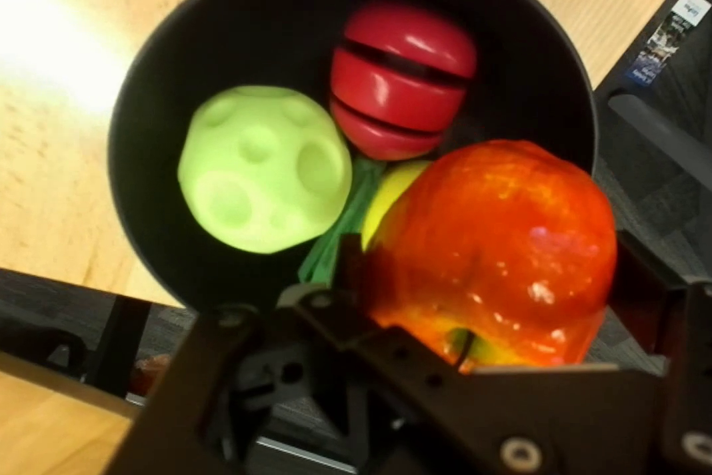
Compared with the pale green dimpled ball, the large orange-red apple sits to the right in the photo.
Toward the large orange-red apple, the pale green dimpled ball must move in the image in this vertical direction: down.
Pushing the pale green dimpled ball to the large orange-red apple moves it, in depth from the camera, closer
